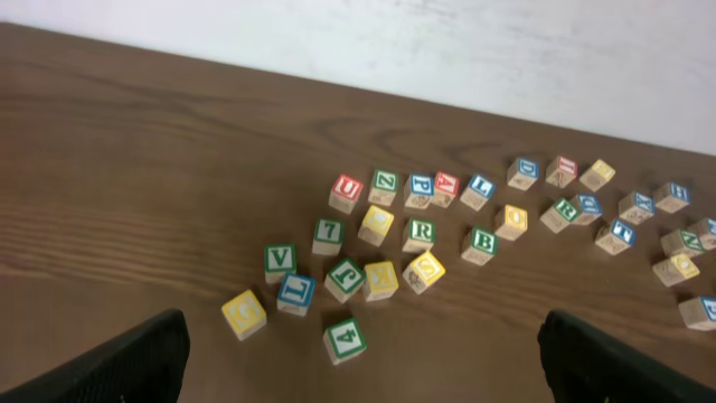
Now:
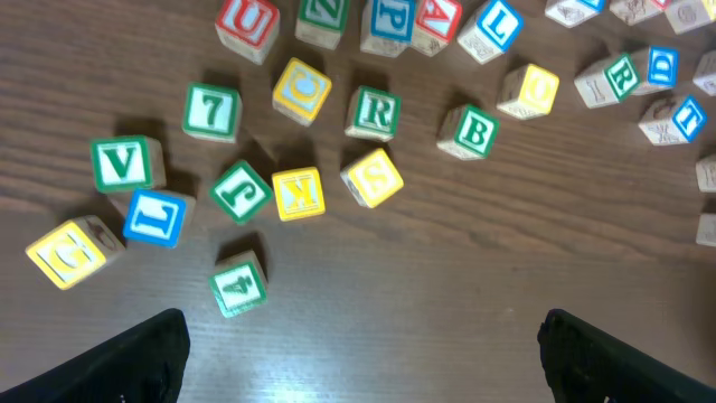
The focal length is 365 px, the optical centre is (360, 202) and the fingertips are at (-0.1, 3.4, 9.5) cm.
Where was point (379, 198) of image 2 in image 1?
[432, 279]
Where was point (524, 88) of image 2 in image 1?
[506, 217]
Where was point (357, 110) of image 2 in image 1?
[410, 231]
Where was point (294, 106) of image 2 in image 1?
[374, 229]
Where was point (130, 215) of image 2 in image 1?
[281, 287]
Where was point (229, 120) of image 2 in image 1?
[339, 235]
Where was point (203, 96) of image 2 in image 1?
[325, 223]
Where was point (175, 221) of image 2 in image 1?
[307, 291]
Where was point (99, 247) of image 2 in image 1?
[261, 308]
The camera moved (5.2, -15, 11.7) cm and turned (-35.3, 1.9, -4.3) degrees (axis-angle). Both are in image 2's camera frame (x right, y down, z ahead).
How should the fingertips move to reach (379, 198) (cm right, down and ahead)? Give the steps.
In image 1: (432, 279)
Lens distortion: small
Corrected for the turn = (432, 279) rotated by (35.3, -1.9, 4.3) degrees = (426, 50)
Shift in y = 50 - 198 = -148 px
Pixels from centre = 50 - 202 = -152 px
Depth = (focal length · move down - pixels from centre · move ahead) / shift = (365 · (-15) - (-152) · 11.7) / (-148) = (-5475 - (-1778.4)) / (-148) = -3696.6 / (-148) = 25.0 cm
Right of the camera = (x - centre x) · depth / focal length = (379 - 360) · 25.0 / 365 = 1.3 cm
Down from the camera = (y - centre y) · depth / focal length = (198 - 202) · 25.0 / 365 = -0.3 cm
Offset = (right, down, depth) - fingertips = (1.3, -0.3, 25.0) - (-0.1, 3.4, 9.5) = (1.4, -3.7, 15.5) cm
Between the fingers? no
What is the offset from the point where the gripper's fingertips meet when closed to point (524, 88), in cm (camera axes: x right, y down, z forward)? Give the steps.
In image 1: (506, 217)
Lens distortion: small
Corrected for the turn = (506, 217) rotated by (35.3, -1.9, 4.3) degrees = (524, -19)
Shift in y = -19 - 88 = -107 px
Pixels from centre = -19 - 202 = -221 px
Depth = (focal length · move down - pixels from centre · move ahead) / shift = (365 · (-15) - (-221) · 11.7) / (-107) = (-5475 - (-2585.7)) / (-107) = -2889.3 / (-107) = 27.0 cm
Right of the camera = (x - centre x) · depth / focal length = (524 - 360) · 27.0 / 365 = 12.1 cm
Down from the camera = (y - centre y) · depth / focal length = (88 - 202) · 27.0 / 365 = -8.4 cm
Offset = (right, down, depth) - fingertips = (12.1, -8.4, 27.0) - (-0.1, 3.4, 9.5) = (12.2, -11.8, 17.5) cm
Between the fingers? no
